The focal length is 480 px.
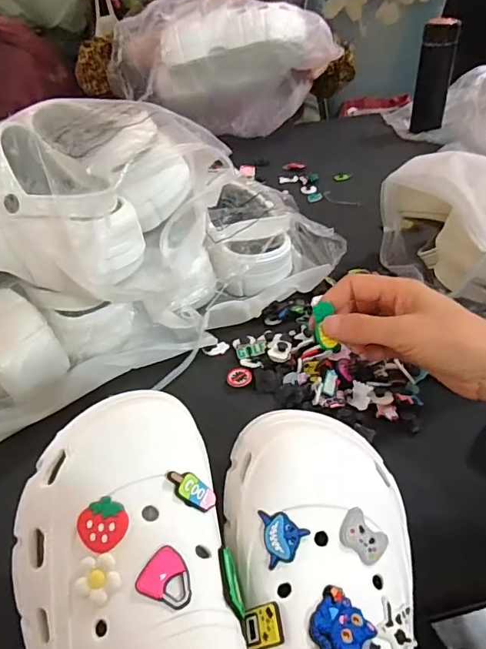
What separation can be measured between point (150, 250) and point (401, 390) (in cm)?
29.7

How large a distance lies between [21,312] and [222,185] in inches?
10.74

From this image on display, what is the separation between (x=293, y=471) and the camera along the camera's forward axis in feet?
0.871

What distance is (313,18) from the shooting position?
819 mm

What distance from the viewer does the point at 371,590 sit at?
246mm

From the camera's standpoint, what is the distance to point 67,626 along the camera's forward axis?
0.236m

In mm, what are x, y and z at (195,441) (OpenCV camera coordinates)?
(-28, 70, 283)

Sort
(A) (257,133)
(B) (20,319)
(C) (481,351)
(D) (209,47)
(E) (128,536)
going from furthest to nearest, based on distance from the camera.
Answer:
(A) (257,133)
(D) (209,47)
(B) (20,319)
(C) (481,351)
(E) (128,536)

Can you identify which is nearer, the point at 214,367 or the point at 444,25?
the point at 214,367

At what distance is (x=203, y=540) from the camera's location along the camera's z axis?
25.3 centimetres

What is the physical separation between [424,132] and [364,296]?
777mm

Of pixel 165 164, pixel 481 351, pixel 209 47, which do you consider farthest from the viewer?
pixel 209 47

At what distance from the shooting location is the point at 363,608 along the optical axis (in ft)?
0.784

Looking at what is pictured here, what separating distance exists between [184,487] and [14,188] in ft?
1.034

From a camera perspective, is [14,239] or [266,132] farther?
[266,132]

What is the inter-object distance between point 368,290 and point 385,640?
0.212 metres

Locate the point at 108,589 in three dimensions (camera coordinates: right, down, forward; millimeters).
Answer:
(-67, 132, 236)

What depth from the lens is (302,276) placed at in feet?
1.862

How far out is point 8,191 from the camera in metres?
0.423

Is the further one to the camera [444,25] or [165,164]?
[444,25]

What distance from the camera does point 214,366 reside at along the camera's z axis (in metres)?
0.506

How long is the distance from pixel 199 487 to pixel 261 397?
203 mm

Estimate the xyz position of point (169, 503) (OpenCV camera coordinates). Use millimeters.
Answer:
(-40, 97, 257)
